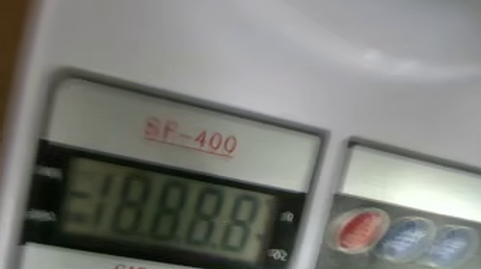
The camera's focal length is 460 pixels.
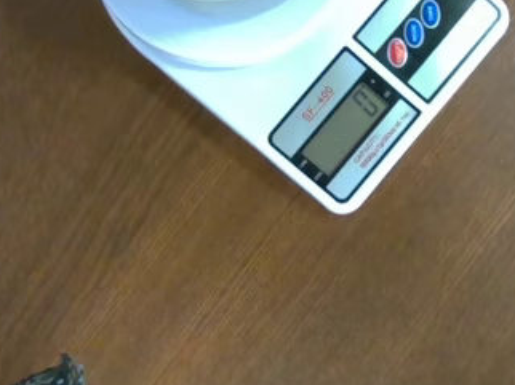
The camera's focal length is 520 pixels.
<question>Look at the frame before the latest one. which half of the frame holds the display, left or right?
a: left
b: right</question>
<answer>a</answer>
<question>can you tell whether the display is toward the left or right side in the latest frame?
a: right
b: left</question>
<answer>a</answer>
